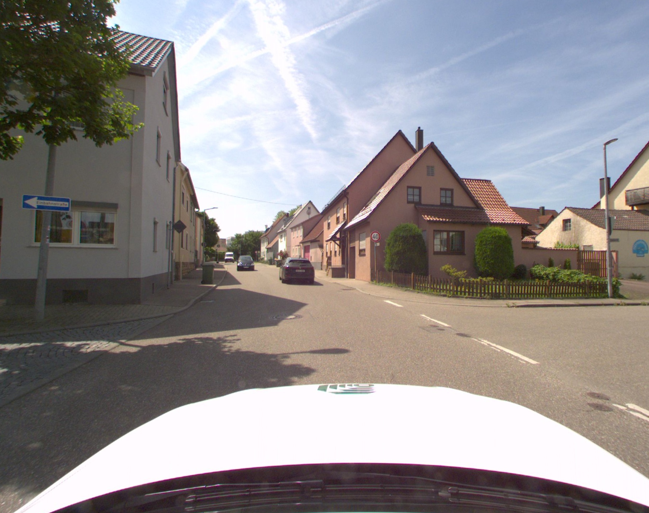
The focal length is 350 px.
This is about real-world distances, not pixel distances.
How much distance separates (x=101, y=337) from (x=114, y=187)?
16.6 feet

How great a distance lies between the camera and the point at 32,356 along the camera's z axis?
18.1 ft

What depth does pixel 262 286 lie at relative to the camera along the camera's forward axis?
17.8m

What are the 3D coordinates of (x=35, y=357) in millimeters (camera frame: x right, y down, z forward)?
(-4328, 1496, 5475)

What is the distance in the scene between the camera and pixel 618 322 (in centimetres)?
856

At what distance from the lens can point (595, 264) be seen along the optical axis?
69.0 feet

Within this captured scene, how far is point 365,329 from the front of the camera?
731 centimetres

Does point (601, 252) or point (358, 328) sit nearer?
point (358, 328)

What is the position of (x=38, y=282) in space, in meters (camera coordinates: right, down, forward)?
(-7.40, 0.66, 9.44)

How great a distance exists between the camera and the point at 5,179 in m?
9.23

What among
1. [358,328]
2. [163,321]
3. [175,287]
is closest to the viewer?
[358,328]

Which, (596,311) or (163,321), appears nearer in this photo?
(163,321)

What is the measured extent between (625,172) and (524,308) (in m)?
26.5

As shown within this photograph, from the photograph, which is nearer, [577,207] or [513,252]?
[513,252]

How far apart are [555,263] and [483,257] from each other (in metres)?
6.29

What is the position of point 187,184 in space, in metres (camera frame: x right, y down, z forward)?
(-9.81, -5.12, 25.58)

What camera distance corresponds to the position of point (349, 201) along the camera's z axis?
80.9 ft

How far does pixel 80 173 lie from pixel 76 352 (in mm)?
6105

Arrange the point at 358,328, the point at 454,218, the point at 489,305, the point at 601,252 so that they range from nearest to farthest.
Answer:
the point at 358,328 → the point at 489,305 → the point at 454,218 → the point at 601,252

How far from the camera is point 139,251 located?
1022 centimetres

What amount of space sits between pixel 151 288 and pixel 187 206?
678 inches

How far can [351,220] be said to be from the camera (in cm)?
2462

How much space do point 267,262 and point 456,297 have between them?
57.4 meters
